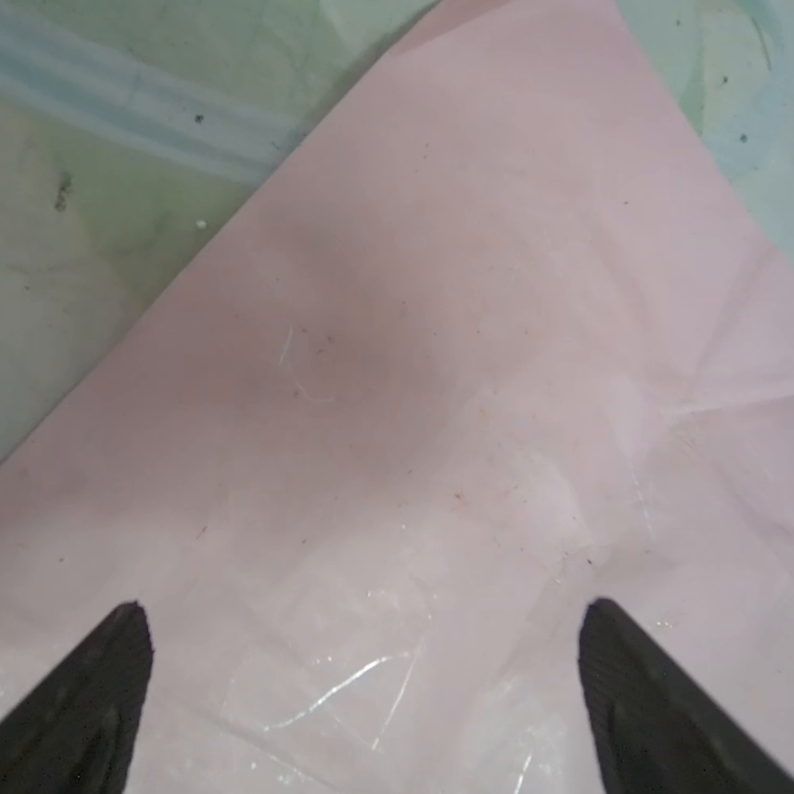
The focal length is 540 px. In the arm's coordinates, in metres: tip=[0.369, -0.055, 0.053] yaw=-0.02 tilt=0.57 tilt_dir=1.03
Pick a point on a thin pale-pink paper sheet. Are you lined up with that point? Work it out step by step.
Thin pale-pink paper sheet: at (486, 389)
Going straight down, the gripper lands at: (310, 548)
Error right in the picture ≈ 0.051 m
Error up in the picture ≈ 0.036 m
Picture right, in the arm's axes = (cos(yaw), sin(yaw)) = (cos(-0.02), sin(-0.02)) = (1.000, -0.020)
Picture up, in the arm's axes = (-sin(yaw), cos(yaw)) = (0.020, 1.000)
Move = error right × picture right + error up × picture up = 0.051 × (1.000, -0.020) + 0.036 × (0.020, 1.000) = (0.052, 0.035) m
Goal = tip + move = (0.369, -0.055) + (0.052, 0.035) = (0.421, -0.020) m
Length of the move = √(0.052² + 0.035²) = 0.063 m
Lined up (within 0.02 m)? 0.063 ≥ 0.02, so no
